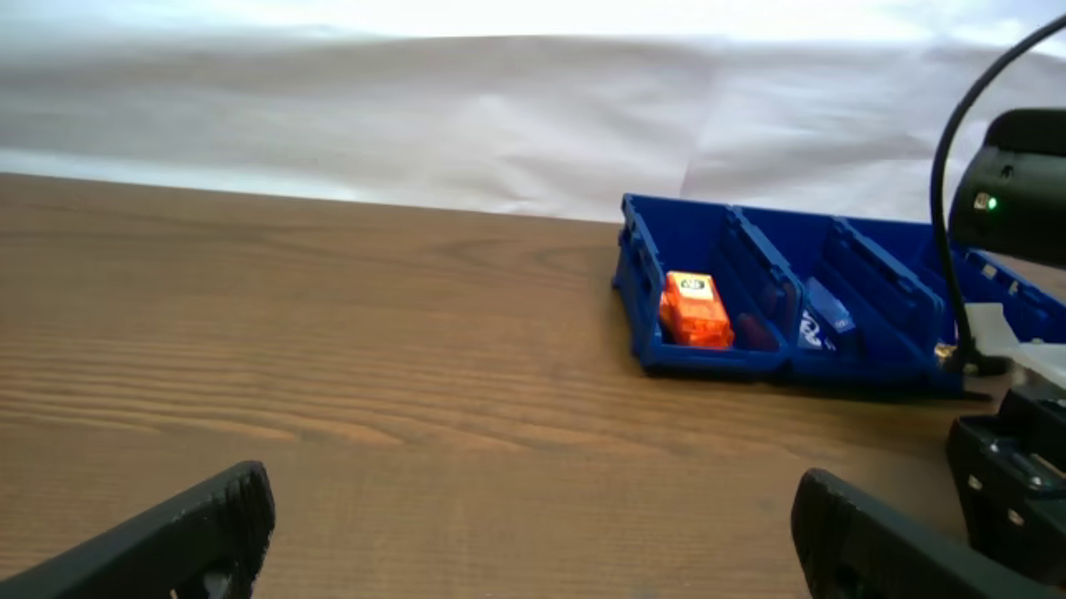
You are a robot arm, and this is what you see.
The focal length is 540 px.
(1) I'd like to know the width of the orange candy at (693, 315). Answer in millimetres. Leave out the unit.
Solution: 47
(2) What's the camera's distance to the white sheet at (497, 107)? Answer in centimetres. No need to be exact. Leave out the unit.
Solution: 56
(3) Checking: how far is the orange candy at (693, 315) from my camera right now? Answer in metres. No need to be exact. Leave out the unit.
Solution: 0.39
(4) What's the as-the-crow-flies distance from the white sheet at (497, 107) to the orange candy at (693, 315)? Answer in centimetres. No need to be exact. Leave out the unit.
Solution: 31
